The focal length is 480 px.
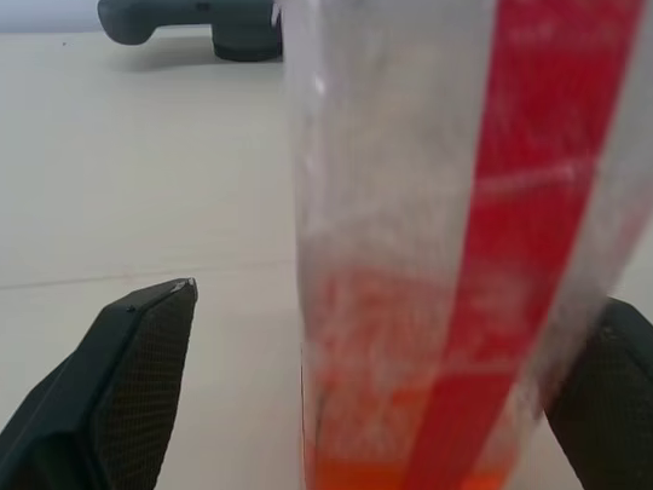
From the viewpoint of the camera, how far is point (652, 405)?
6.4 cm

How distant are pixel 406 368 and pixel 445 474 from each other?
25mm

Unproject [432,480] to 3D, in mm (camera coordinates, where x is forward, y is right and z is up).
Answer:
(79, 17, -39)

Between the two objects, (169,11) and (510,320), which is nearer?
(510,320)

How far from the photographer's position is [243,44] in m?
0.39

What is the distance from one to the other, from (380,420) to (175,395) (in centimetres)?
3.8

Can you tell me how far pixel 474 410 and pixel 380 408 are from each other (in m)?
0.01

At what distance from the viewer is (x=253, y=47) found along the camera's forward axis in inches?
15.46

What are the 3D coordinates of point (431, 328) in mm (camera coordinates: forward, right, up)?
(63, 14, -11)

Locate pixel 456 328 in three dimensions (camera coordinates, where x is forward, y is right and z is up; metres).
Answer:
(0.064, 0.017, -0.011)

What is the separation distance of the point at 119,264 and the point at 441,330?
0.17 m

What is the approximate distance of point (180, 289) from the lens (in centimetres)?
9.0

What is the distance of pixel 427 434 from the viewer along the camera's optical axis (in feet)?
0.24

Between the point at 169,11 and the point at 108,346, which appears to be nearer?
the point at 108,346

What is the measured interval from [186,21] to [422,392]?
1.210ft

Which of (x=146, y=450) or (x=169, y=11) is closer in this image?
(x=146, y=450)

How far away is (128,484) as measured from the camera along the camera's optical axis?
6.5cm

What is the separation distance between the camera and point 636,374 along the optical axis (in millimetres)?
67

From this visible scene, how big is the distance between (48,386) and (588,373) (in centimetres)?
7.8

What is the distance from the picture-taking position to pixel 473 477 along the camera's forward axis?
0.08 m

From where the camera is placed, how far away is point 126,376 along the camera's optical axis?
6.6cm
